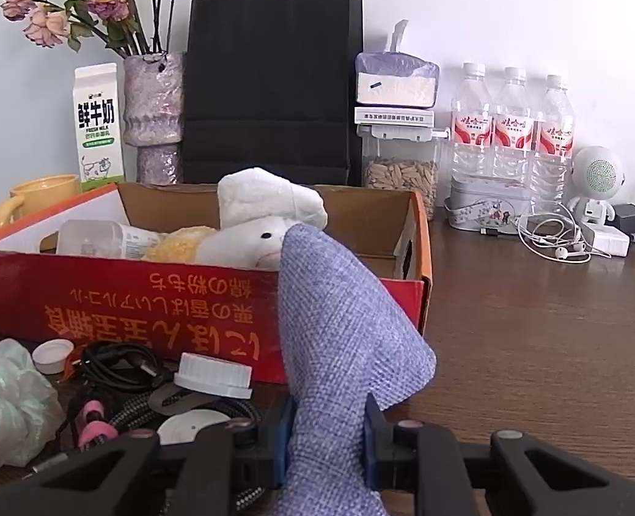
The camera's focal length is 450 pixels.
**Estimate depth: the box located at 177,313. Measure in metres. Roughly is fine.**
0.24

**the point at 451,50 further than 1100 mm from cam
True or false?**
False

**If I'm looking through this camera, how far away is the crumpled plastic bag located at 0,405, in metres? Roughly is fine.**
0.16

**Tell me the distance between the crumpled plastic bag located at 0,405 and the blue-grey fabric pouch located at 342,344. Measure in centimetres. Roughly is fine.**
15

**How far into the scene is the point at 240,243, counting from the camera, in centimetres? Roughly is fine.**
28

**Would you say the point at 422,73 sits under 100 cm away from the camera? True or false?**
True

